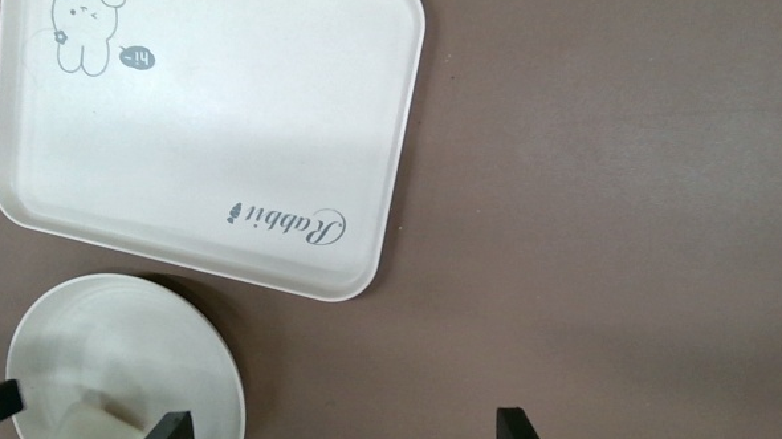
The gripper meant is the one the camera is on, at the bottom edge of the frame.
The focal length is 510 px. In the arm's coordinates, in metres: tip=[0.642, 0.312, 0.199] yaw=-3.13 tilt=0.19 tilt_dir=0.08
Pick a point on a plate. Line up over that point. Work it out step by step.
Plate: at (113, 342)
Where the gripper would land: (415, 280)
Offset right in the image ≈ -0.241 m
Offset up in the image ≈ -0.057 m
Image right, in the arm's axes = (cos(yaw), sin(yaw)) = (cos(-3.13), sin(-3.13)) = (-1.000, -0.012)
Image up, in the arm's axes = (-sin(yaw), cos(yaw)) = (0.012, -1.000)
Move = offset right × image right + offset up × image up = -0.241 × (-1.000, -0.012) + (-0.057) × (0.012, -1.000) = (0.240, 0.060) m
Target = tip + move = (0.642, 0.312) + (0.240, 0.060) = (0.882, 0.372) m
Length of the move = √(0.240² + 0.060²) = 0.247 m
Already lined up (within 0.02 m)? 0.247 ≥ 0.02, so no
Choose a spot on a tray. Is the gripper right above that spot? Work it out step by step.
Tray: at (204, 100)
Where the gripper would land: (415, 280)
Offset right in the image ≈ -0.150 m
Offset up in the image ≈ 0.128 m
Image right, in the arm's axes = (cos(yaw), sin(yaw)) = (cos(-3.13), sin(-3.13)) = (-1.000, -0.012)
Image up, in the arm's axes = (-sin(yaw), cos(yaw)) = (0.012, -1.000)
Move = offset right × image right + offset up × image up = -0.150 × (-1.000, -0.012) + 0.128 × (0.012, -1.000) = (0.152, -0.126) m
Target = tip + move = (0.642, 0.312) + (0.152, -0.126) = (0.794, 0.186) m
Length of the move = √(0.152² + (-0.126)²) = 0.197 m
Lined up (within 0.02 m)? 0.197 ≥ 0.02, so no
